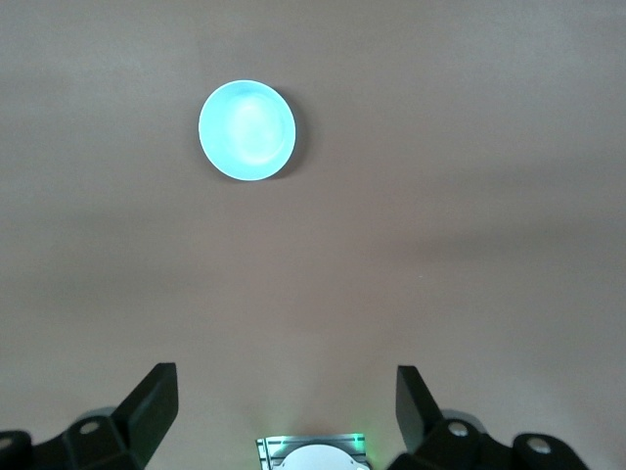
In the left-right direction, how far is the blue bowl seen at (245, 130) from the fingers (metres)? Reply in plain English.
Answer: That's 0.078 m to the left.
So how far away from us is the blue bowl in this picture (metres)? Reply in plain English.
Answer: It's roughly 0.502 m from the lens.
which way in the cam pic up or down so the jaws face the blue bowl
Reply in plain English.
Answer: Go up.
